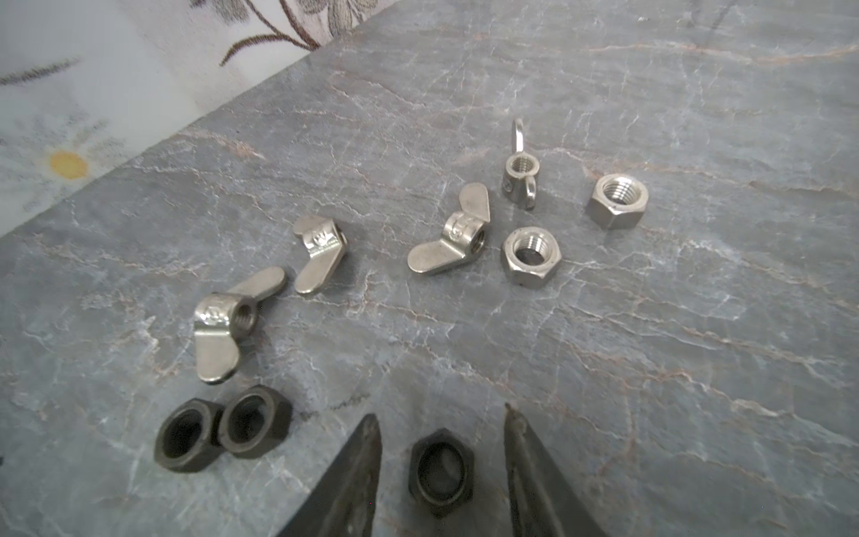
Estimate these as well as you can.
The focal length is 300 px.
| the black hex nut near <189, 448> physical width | 1 inch |
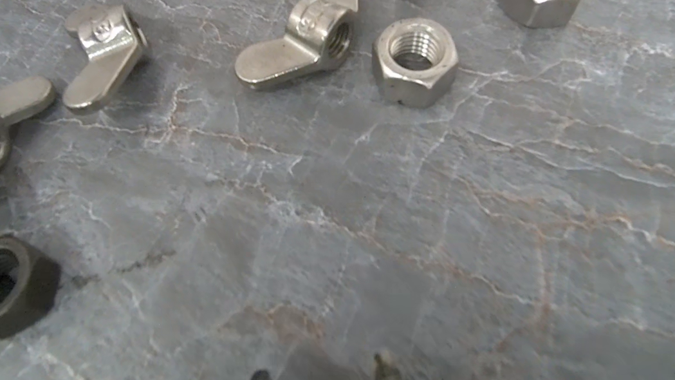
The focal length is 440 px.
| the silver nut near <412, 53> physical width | 1 inch |
